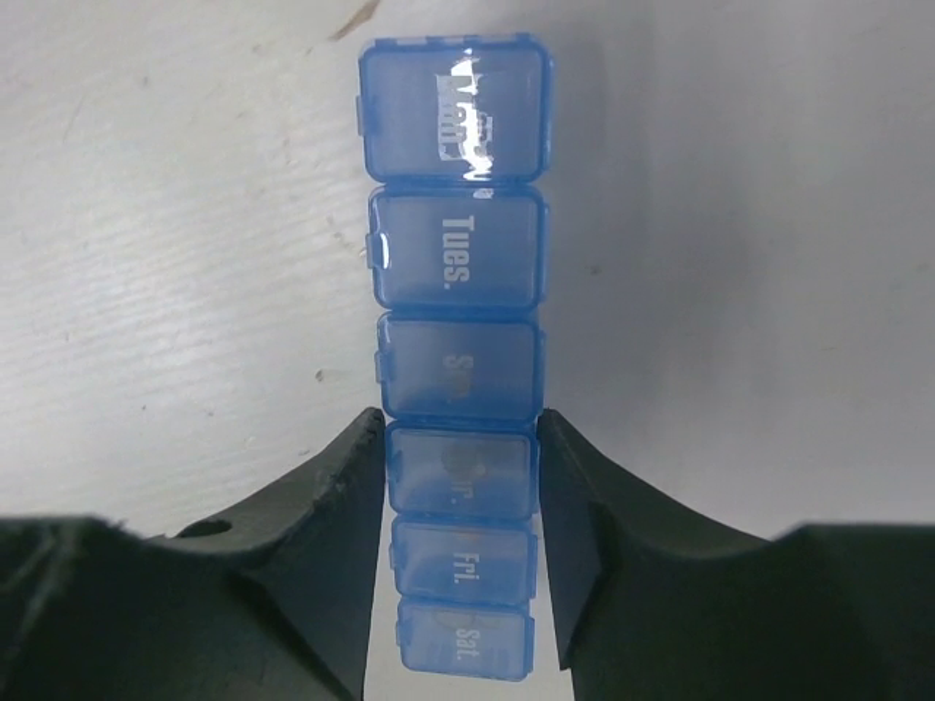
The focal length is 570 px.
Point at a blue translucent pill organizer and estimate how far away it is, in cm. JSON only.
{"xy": [443, 638], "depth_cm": 16.3}
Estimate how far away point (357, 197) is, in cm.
15.3
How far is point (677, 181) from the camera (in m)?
0.141
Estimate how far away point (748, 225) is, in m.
0.142
